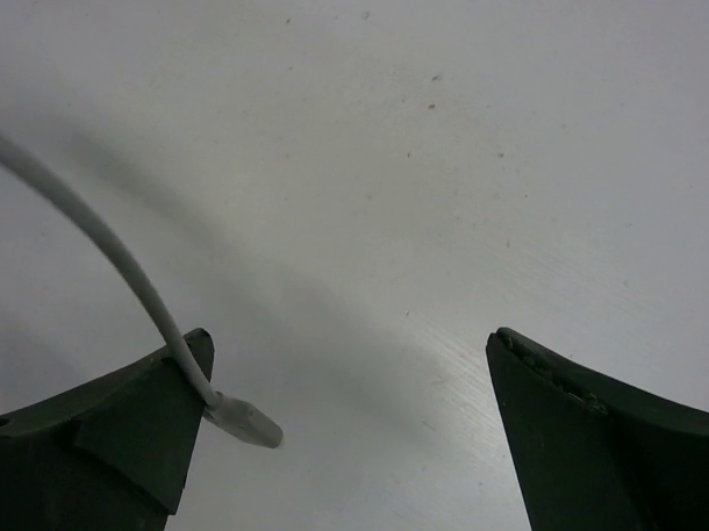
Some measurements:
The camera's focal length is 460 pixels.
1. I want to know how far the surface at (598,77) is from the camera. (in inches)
14.6 in
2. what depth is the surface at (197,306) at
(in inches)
14.1 in
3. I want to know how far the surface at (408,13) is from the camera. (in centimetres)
40.2 cm
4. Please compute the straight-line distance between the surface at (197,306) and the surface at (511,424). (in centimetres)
28.6 cm
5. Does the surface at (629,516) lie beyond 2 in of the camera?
Yes
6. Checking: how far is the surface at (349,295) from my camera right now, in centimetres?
34.9 cm
